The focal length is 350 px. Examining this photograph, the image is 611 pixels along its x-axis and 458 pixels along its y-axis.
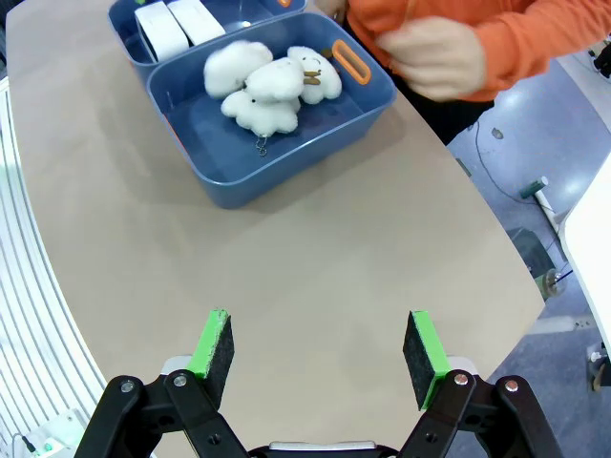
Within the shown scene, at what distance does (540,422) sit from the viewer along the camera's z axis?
69 millimetres

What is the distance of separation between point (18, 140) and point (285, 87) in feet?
1.47

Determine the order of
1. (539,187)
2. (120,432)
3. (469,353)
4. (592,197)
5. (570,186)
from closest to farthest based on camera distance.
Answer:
(120,432) < (469,353) < (592,197) < (539,187) < (570,186)

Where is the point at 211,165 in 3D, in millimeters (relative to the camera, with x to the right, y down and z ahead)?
(-124, -93, 437)

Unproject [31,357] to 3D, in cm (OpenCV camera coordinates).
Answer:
(-50.0, 22.0, 45.6)

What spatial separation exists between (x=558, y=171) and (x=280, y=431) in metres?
2.23

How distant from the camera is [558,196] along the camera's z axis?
169.6 cm

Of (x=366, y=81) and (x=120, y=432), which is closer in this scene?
(x=120, y=432)

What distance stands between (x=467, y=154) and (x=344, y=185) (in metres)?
1.47

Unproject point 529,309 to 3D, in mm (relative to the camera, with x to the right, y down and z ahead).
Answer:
(362, 119, 471)

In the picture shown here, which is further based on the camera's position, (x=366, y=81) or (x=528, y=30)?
(x=366, y=81)

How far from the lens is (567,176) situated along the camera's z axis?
5.783ft

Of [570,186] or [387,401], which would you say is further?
[570,186]

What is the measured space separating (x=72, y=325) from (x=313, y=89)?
55.3 cm

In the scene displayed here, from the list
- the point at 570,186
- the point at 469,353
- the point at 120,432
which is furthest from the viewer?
the point at 570,186

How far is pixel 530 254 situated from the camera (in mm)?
1041

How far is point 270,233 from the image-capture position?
43.6 cm

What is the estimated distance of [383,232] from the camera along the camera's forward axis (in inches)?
18.19

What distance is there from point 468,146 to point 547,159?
660 mm

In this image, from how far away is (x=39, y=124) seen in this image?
42.2 cm

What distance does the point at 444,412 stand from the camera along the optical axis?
8.0cm

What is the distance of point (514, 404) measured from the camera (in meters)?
0.08

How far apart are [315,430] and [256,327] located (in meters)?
0.15
